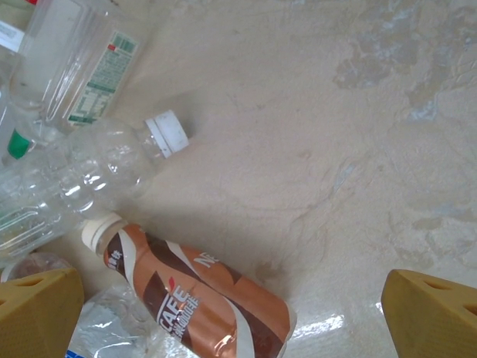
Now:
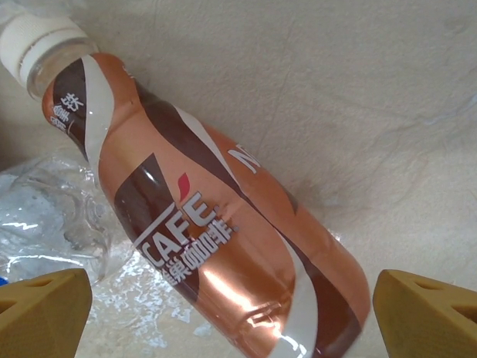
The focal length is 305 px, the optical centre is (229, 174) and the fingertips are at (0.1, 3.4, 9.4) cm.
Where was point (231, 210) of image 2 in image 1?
[196, 290]
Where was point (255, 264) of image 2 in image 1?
[213, 317]
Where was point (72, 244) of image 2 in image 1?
[127, 332]
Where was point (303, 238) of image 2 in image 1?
[238, 296]
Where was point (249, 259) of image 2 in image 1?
[210, 315]
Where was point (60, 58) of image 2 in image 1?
[110, 233]
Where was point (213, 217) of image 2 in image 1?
[188, 296]
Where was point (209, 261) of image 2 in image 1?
[190, 320]
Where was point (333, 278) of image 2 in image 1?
[258, 315]
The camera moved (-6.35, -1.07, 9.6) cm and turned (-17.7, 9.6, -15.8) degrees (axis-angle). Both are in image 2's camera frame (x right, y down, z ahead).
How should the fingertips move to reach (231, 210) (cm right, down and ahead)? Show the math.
Match in image 1: (196, 290)
Lens distortion: small
Corrected for the turn = (196, 290) rotated by (17.7, -9.6, 15.8) degrees = (129, 174)
Parallax in x = 129 - 231 = -102 px
Pixels from centre = 129 - 229 = -100 px
Depth = (focal length * move right - pixels from centre * move ahead) / parallax = (305 * (-6.35) - (-100) * 9.6) / (-102) = (-1936.75 - (-960)) / (-102) = -976.75 / (-102) = 9.6 cm
Right of the camera = (x - centre x) * depth / focal length = (231 - 229) * 9.6 / 305 = 0.1 cm
Down from the camera = (y - centre y) * depth / focal length = (210 - 174) * 9.6 / 305 = 1.1 cm
Offset = (right, down, depth) - fingertips = (0.1, 1.1, 9.6) - (0.1, 3.4, 9.4) = (0.0, -2.3, 0.2) cm
Is that point where the fingertips would close? no
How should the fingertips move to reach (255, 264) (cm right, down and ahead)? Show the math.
Match in image 1: (213, 317)
Lens distortion: small
Corrected for the turn = (213, 317) rotated by (17.7, -9.6, 15.8) degrees = (141, 201)
Parallax in x = 141 - 255 = -114 px
Pixels from centre = 141 - 229 = -88 px
Depth = (focal length * move right - pixels from centre * move ahead) / parallax = (305 * (-6.35) - (-88) * 9.6) / (-114) = (-1936.75 - (-844.8)) / (-114) = -1091.95 / (-114) = 9.6 cm
Right of the camera = (x - centre x) * depth / focal length = (255 - 229) * 9.6 / 305 = 0.8 cm
Down from the camera = (y - centre y) * depth / focal length = (264 - 174) * 9.6 / 305 = 2.8 cm
Offset = (right, down, depth) - fingertips = (0.8, 2.8, 9.6) - (0.1, 3.4, 9.4) = (0.7, -0.6, 0.2) cm
Is that point where the fingertips would close? yes
